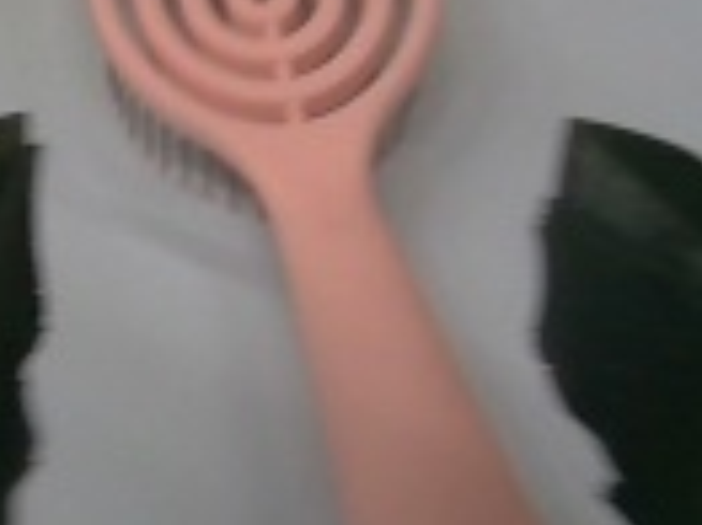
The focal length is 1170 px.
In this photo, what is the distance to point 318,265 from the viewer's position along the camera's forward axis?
0.678 feet

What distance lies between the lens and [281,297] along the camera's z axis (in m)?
0.23

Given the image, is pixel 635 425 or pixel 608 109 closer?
pixel 635 425

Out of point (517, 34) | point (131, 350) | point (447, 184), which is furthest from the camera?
point (517, 34)

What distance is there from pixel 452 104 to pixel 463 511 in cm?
11.5

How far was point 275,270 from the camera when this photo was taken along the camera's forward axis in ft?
0.77

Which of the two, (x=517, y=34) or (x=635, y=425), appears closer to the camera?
(x=635, y=425)

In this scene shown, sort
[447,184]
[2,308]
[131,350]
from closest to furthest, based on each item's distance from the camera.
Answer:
[2,308]
[131,350]
[447,184]

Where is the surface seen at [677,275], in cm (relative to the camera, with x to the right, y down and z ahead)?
(2.2, 0.1, 8.3)

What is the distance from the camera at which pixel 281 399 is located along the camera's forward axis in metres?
0.22

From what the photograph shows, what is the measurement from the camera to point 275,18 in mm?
235

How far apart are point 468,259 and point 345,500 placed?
71mm

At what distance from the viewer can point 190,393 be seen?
0.712 ft

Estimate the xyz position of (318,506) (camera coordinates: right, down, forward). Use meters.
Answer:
(-0.006, 0.041, 0.206)

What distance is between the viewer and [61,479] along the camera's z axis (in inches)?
8.11

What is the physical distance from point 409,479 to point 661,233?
9.7cm

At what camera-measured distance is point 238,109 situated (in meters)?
0.23

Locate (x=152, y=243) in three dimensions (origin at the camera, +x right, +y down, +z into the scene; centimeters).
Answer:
(-4.1, -0.4, 23.7)

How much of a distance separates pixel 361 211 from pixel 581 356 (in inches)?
4.69

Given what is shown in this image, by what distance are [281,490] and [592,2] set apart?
0.471 ft

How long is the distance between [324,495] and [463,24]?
4.86 inches

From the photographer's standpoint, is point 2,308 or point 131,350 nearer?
point 2,308

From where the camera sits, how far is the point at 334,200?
8.50 inches
